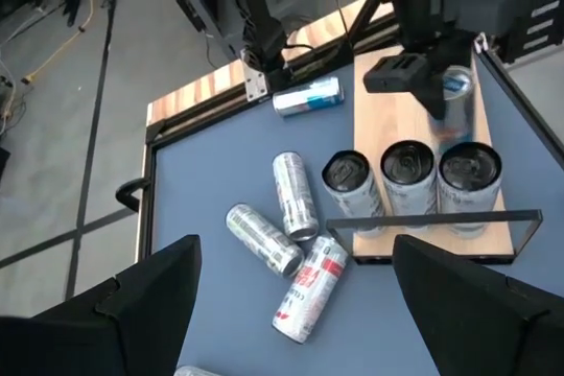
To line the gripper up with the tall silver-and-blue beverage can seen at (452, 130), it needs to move 0.216 meters right.
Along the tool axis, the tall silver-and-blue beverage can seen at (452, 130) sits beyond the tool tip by 0.315 meters.
